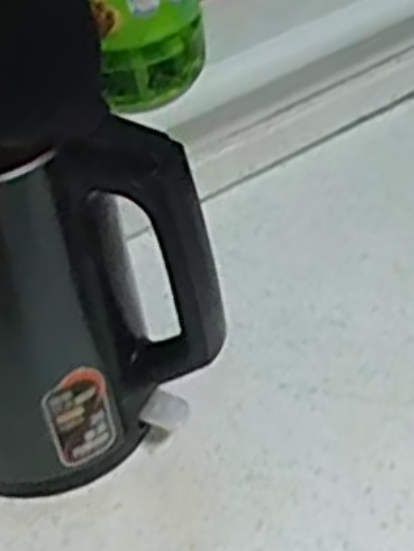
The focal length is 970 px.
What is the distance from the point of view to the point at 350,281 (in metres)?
0.742

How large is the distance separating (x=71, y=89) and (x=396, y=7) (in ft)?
1.453

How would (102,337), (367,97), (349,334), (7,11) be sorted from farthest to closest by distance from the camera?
(367,97) → (349,334) → (102,337) → (7,11)

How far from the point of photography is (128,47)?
65.1 cm

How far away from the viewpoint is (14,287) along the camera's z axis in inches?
21.45

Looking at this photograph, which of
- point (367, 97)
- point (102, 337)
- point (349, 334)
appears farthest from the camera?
point (367, 97)

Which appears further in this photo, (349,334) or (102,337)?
(349,334)

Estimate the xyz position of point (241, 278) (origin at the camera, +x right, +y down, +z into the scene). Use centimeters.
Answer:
(2.6, 0.2, 72.8)

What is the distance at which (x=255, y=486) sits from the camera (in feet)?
2.039

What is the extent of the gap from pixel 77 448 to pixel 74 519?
0.148 feet

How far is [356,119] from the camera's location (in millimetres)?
860

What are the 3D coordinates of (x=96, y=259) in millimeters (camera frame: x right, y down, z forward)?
(-60, -8, 532)

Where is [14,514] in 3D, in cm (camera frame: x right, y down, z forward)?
(-12.1, 15.1, 61.6)

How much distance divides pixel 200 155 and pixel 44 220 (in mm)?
275

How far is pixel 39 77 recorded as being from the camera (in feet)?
1.561

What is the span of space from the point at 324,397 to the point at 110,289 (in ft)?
0.639

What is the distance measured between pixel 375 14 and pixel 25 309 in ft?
1.428

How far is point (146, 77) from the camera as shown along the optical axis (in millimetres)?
666

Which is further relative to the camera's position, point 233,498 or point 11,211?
point 233,498

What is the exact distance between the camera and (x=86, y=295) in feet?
1.809

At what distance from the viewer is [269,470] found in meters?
0.629

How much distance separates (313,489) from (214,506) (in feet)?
0.210
